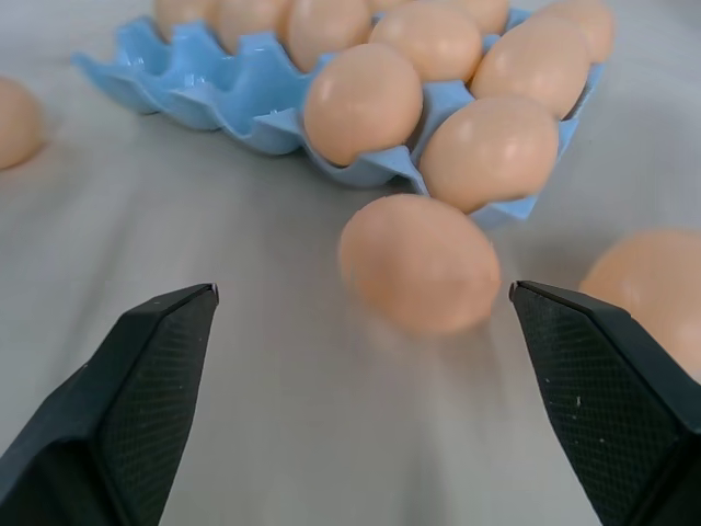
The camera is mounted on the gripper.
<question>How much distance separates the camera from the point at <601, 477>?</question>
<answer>2.7 inches</answer>
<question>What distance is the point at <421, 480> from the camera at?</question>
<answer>4.6 inches</answer>
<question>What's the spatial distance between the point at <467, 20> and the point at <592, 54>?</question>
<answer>2.6 inches</answer>
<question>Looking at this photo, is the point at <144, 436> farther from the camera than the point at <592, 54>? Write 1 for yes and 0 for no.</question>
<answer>0</answer>
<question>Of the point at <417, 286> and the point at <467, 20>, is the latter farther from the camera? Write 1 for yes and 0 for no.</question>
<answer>1</answer>
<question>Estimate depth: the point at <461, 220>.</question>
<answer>5.5 inches</answer>
